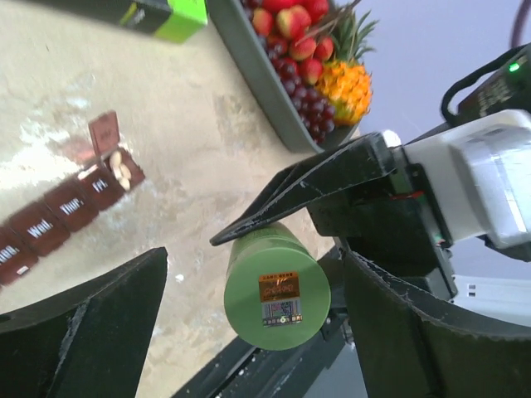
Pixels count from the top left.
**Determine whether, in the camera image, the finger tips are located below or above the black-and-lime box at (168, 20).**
Below.

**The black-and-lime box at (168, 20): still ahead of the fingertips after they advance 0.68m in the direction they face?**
No.

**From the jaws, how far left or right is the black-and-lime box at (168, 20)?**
Left: 0.097m.

